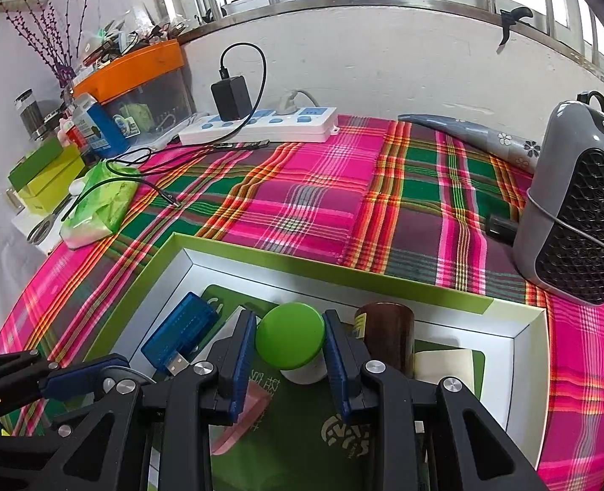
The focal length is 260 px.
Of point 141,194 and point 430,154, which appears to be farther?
point 141,194

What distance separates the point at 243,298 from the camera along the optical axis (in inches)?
6.47

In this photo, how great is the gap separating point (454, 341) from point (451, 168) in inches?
7.90

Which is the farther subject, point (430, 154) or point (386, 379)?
point (430, 154)

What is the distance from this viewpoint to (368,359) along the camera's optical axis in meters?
0.085

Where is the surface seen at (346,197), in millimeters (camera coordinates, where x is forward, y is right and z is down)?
(217, 38, -40)

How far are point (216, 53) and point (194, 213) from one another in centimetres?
46.3

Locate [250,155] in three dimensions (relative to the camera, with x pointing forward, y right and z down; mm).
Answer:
(306, -63, -112)

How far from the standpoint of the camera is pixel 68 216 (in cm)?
22.3

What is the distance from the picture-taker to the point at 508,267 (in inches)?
5.76

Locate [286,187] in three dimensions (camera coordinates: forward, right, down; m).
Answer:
(0.240, -0.014, -0.054)

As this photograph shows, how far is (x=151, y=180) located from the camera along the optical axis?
31.8 centimetres

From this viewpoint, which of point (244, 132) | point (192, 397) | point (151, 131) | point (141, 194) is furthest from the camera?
point (151, 131)

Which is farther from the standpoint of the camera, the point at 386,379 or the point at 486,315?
the point at 486,315

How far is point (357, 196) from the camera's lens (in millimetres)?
216

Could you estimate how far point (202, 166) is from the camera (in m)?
0.312

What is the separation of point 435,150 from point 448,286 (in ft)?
0.652

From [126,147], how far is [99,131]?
0.086 meters

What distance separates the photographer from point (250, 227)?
214 mm

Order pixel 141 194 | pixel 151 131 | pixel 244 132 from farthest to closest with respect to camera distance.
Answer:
pixel 151 131
pixel 244 132
pixel 141 194

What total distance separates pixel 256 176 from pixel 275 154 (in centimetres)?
5.5

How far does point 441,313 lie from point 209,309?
0.133m

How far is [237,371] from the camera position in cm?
7.6
